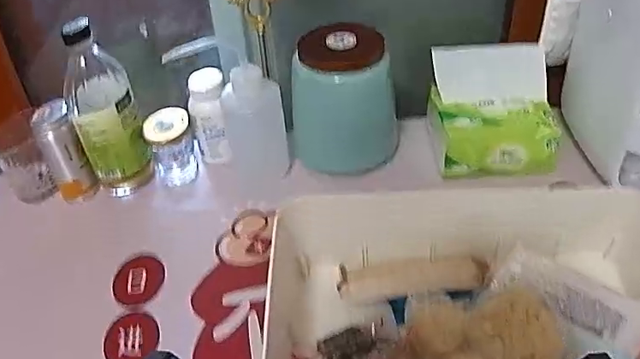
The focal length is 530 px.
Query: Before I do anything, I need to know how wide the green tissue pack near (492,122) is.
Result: about 134 mm
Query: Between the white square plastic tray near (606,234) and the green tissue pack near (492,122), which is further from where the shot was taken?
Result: the green tissue pack
